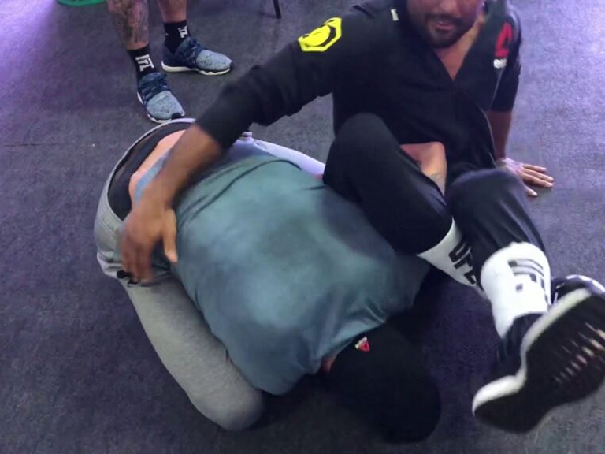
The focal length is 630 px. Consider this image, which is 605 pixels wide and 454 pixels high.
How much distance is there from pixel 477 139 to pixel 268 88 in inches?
15.5

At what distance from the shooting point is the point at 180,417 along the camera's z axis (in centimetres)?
109

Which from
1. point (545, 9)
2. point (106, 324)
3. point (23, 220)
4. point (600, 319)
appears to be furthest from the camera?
point (545, 9)

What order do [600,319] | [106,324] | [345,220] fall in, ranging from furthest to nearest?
[106,324] → [345,220] → [600,319]

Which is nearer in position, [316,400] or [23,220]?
[316,400]

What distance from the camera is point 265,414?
107cm

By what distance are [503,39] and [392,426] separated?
66 centimetres

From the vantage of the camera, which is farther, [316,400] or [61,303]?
[61,303]

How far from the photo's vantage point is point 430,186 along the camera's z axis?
926mm

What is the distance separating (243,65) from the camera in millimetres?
1903

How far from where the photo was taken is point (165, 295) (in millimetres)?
1072

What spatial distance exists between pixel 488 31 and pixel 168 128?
1.94ft

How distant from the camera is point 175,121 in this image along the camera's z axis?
1210 mm

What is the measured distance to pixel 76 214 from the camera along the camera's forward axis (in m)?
1.49

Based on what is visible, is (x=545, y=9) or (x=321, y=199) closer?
(x=321, y=199)

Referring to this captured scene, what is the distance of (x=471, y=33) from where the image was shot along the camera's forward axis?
106cm

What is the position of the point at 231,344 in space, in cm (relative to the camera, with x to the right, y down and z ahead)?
(-11, 18, 97)

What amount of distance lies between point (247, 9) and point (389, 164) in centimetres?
143

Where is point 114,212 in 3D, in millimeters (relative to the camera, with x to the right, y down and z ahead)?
(-318, -25, 1097)

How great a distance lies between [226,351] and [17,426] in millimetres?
398

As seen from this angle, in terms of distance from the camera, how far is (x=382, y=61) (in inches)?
41.2

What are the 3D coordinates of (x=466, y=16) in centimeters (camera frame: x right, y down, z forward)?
(26, -34, 100)

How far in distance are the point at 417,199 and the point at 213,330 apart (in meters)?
0.37
